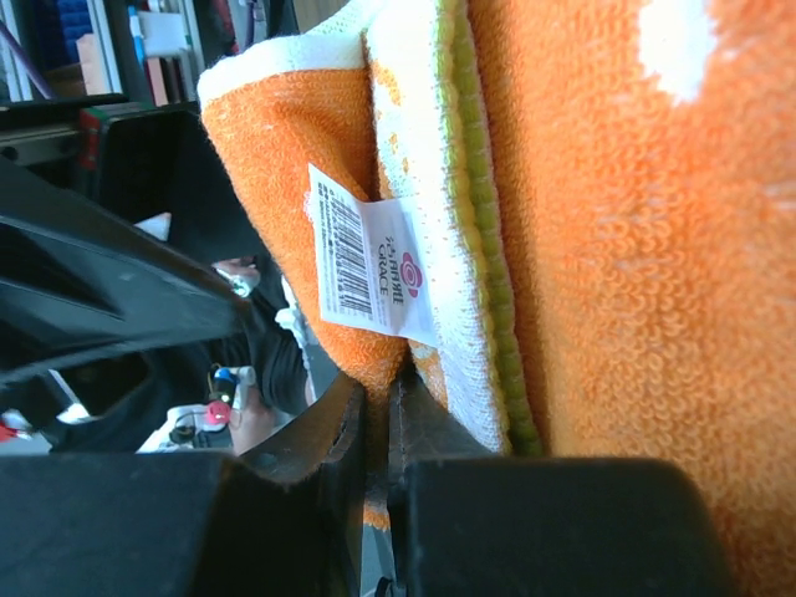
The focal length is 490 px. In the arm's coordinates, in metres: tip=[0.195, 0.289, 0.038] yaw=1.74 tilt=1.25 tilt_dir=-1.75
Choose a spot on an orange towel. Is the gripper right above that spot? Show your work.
Orange towel: pixel (642, 117)
Where the gripper would land: (426, 355)
Gap right in the image ≈ 0.060 m
Gap up in the image ≈ 0.081 m
Image right, in the arm's axes = (cos(yaw), sin(yaw)) = (cos(1.74), sin(1.74)) = (-0.168, 0.986)
Image up, in the arm's axes = (-sin(yaw), cos(yaw)) = (-0.986, -0.168)
Move = gap right · image right + gap up · image up = 0.060 · (-0.168, 0.986) + 0.081 · (-0.986, -0.168) = (-0.090, 0.046) m
Target = tip + move = (0.195, 0.289) + (-0.090, 0.046) = (0.105, 0.335) m
Length of the move = √((-0.090)² + 0.046²) = 0.101 m
Lined up (within 0.02 m)? 0.101 ≥ 0.02, so no
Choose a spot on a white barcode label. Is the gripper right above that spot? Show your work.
White barcode label: pixel (371, 274)
Where the gripper would land: (426, 355)
Gap right in the image ≈ 0.017 m, after correcting for the viewing angle (in raw pixels, the point is left of the landing spot)
Gap up in the image ≈ 0.041 m
Image right, in the arm's axes = (cos(yaw), sin(yaw)) = (cos(1.74), sin(1.74)) = (-0.168, 0.986)
Image up, in the arm's axes = (-sin(yaw), cos(yaw)) = (-0.986, -0.168)
Move = gap right · image right + gap up · image up = 0.017 · (-0.168, 0.986) + 0.041 · (-0.986, -0.168) = (-0.043, 0.010) m
Target = tip + move = (0.195, 0.289) + (-0.043, 0.010) = (0.152, 0.299) m
Length of the move = √((-0.043)² + 0.010²) = 0.044 m
Lined up (within 0.02 m)? 0.044 ≥ 0.02, so no
